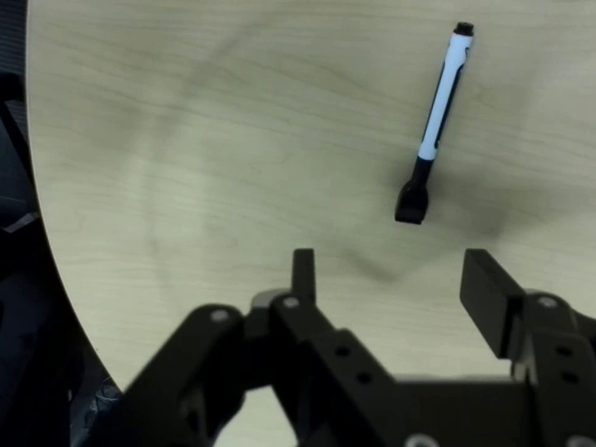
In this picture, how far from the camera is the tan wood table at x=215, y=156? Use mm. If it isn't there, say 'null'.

Close to 292 mm.

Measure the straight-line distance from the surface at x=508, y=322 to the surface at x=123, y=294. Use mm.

Roughly 313 mm.

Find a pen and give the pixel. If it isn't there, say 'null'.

x=444, y=105

